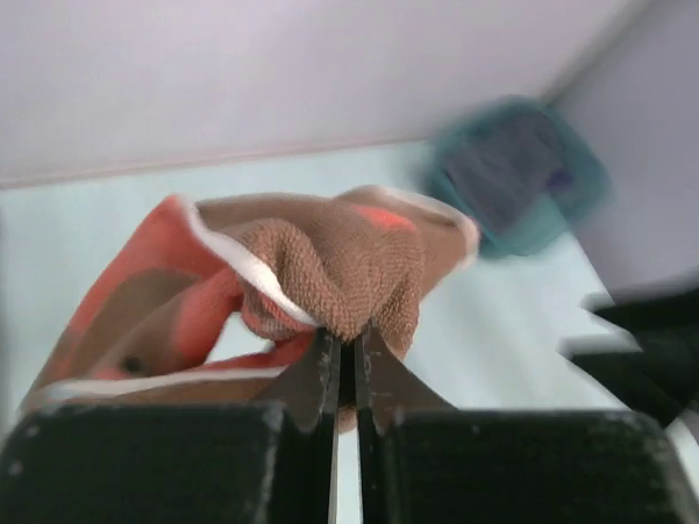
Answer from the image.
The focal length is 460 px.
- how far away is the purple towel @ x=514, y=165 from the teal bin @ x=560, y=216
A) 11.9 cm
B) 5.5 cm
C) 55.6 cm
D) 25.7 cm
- A
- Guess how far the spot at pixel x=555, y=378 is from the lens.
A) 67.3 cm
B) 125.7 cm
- A
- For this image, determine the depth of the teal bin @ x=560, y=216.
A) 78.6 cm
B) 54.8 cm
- A
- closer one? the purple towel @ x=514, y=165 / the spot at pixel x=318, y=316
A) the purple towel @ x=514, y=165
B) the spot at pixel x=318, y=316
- B
